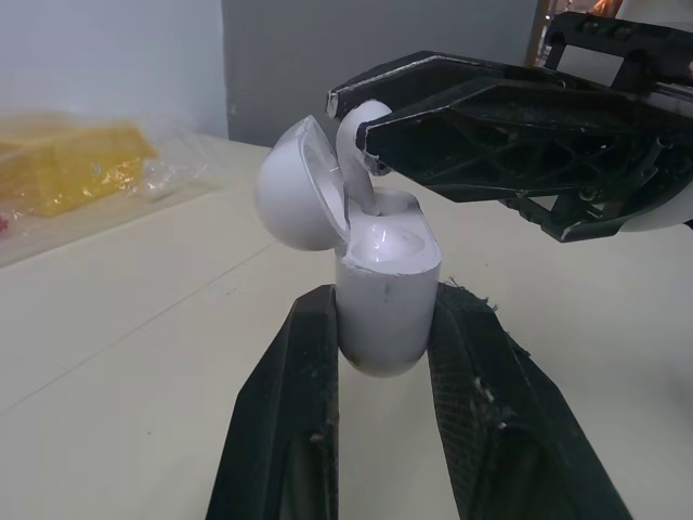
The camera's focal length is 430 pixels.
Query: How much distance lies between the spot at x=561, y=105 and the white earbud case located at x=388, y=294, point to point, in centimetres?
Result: 5.8cm
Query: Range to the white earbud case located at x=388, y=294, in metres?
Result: 0.076m
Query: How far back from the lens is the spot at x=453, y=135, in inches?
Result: 3.3in
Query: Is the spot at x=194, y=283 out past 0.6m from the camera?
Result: No
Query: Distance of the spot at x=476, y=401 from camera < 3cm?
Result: No
